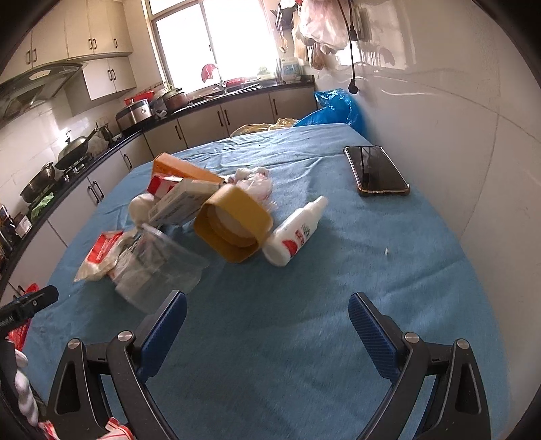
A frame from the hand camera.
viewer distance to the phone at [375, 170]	28.2 centimetres.
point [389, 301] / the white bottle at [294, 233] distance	10.7 centimetres.
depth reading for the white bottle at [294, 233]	19.4 centimetres.
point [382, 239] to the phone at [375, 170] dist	14.3 centimetres.
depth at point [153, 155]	155.3 centimetres.
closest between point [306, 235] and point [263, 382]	Point [263, 382].
